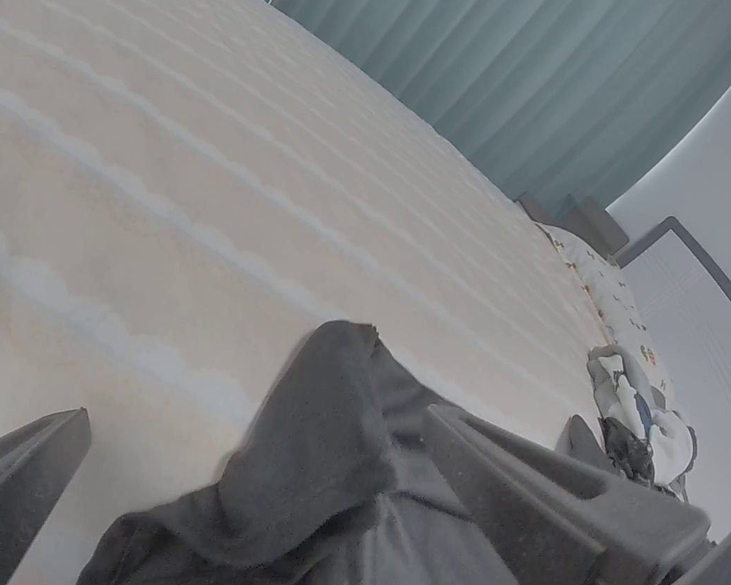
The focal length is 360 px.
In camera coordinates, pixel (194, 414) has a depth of 12.3 cm.
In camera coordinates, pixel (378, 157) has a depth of 46.2 cm.
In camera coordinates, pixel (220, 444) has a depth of 12.4 cm.
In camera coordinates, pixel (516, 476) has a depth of 7.4 cm.
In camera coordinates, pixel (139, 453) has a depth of 10.0 cm.
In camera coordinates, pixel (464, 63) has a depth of 121.1 cm.
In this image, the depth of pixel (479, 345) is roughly 34.5 cm.
